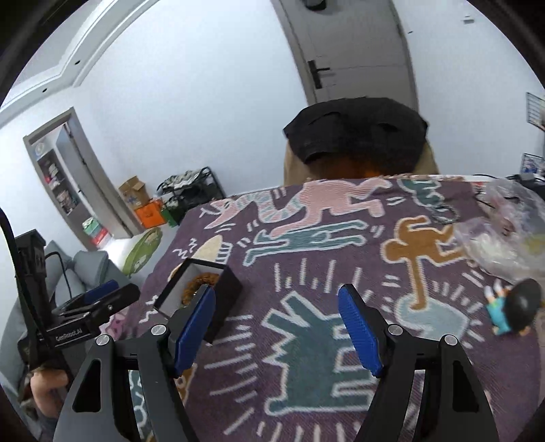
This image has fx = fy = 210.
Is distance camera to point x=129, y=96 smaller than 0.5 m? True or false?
False
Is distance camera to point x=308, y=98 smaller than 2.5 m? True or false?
True
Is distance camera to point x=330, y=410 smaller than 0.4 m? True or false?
True
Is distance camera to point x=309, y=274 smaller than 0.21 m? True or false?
False
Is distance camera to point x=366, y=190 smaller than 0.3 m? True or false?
False
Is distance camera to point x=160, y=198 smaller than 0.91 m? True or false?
False
